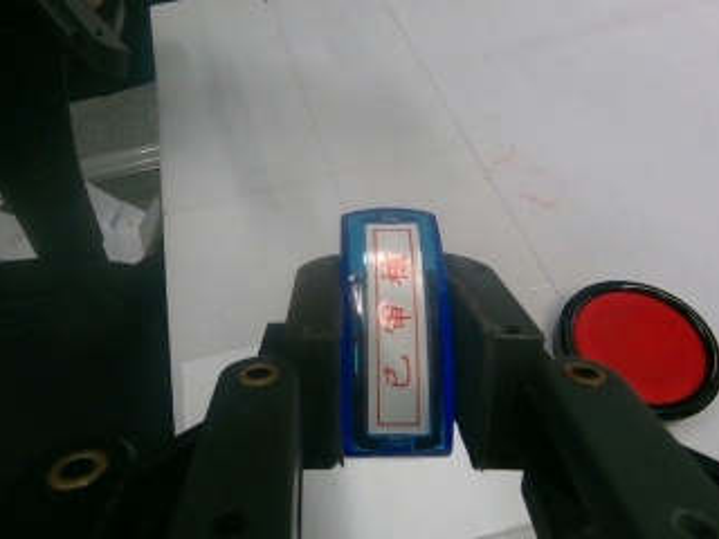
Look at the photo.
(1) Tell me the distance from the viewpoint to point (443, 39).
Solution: Roughly 38.3 centimeters.
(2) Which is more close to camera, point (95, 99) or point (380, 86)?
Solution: Point (380, 86).
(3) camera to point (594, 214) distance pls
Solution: Roughly 28.2 centimeters.
